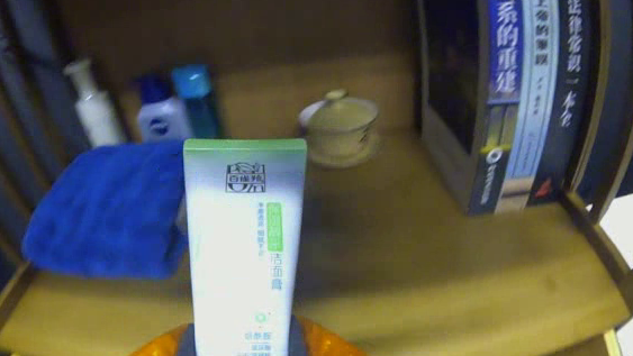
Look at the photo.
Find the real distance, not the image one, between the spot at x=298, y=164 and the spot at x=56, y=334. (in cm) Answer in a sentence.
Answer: The distance of the spot at x=298, y=164 from the spot at x=56, y=334 is about 31.3 cm.
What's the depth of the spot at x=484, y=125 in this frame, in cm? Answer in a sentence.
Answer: The spot at x=484, y=125 is at a depth of 27.5 cm.
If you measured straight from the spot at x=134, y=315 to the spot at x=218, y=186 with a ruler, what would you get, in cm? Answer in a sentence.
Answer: The real-world distance between the spot at x=134, y=315 and the spot at x=218, y=186 is approximately 24.7 cm.
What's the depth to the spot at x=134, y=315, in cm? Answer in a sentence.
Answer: The picture puts the spot at x=134, y=315 at a depth of 27.4 cm.
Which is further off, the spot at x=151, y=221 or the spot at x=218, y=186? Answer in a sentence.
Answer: Of the spot at x=151, y=221 and the spot at x=218, y=186, the camera is farther from the spot at x=151, y=221.
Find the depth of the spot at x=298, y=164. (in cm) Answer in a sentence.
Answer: From the viewpoint of this photo, the spot at x=298, y=164 is 11.3 cm away.
